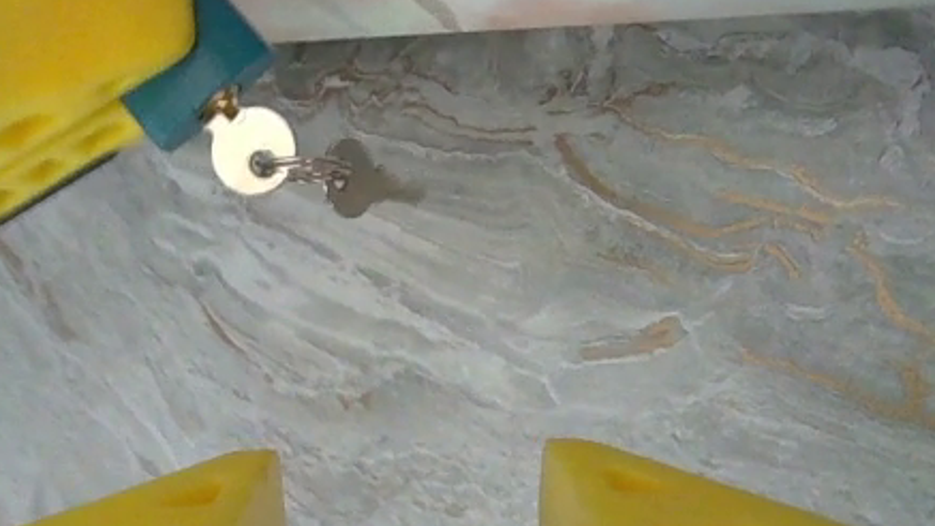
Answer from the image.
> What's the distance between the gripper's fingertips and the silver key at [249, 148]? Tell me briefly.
The silver key at [249, 148] lies roughly 0.064 m from the fingertips.
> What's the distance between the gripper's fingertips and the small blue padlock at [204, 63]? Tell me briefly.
The small blue padlock at [204, 63] lies roughly 0.073 m from the fingertips.
